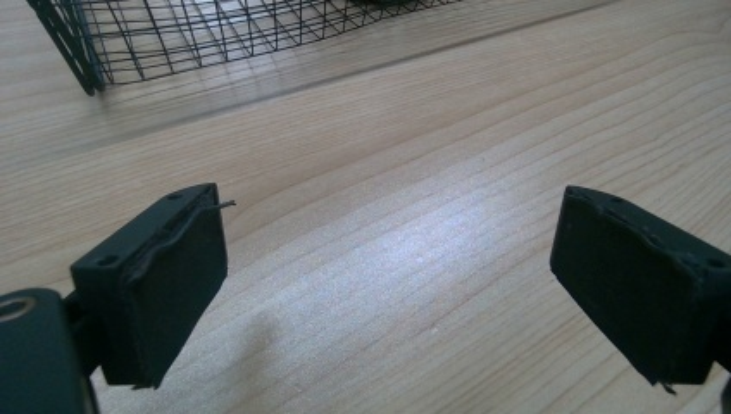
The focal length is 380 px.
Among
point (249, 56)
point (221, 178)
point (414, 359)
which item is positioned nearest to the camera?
point (414, 359)

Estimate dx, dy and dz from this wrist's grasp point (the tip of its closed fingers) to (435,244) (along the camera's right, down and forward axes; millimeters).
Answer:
(18, 13, 39)

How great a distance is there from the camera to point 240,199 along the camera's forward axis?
15.3 cm

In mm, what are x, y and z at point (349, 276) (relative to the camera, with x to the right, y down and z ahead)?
(-6, 26, 140)

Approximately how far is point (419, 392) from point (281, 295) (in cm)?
5.7

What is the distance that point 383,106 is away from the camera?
0.19 metres

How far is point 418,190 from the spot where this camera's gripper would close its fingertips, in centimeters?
5.4

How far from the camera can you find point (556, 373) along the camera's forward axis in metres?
0.13

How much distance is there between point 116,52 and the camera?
0.622 ft

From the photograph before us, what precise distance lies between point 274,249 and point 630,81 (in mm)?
224

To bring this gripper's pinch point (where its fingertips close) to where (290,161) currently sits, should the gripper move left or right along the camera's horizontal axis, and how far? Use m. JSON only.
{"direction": "left", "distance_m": 0.043}

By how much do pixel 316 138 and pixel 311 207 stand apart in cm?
3.7

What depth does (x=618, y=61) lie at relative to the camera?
0.750 ft

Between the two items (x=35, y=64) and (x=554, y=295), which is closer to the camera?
(x=554, y=295)

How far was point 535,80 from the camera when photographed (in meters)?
0.21

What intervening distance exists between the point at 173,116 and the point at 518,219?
162mm

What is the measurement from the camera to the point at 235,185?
0.16 metres

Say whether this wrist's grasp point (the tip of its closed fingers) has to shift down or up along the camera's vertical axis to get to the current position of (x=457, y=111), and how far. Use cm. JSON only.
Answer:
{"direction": "up", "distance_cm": 5.1}

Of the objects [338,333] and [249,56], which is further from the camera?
[249,56]

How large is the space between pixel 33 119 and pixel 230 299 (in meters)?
0.13

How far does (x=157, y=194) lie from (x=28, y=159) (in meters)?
0.06

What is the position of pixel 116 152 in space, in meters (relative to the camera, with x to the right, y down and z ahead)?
(-0.107, -0.024, 0.160)

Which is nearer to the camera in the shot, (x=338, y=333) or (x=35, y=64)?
(x=338, y=333)

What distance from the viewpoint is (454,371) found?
126 mm

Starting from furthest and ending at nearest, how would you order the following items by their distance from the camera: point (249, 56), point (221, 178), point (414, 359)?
1. point (249, 56)
2. point (221, 178)
3. point (414, 359)

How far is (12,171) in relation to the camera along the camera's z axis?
5.89 inches

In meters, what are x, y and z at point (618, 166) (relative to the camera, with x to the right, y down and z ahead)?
(0.124, -0.020, 0.182)
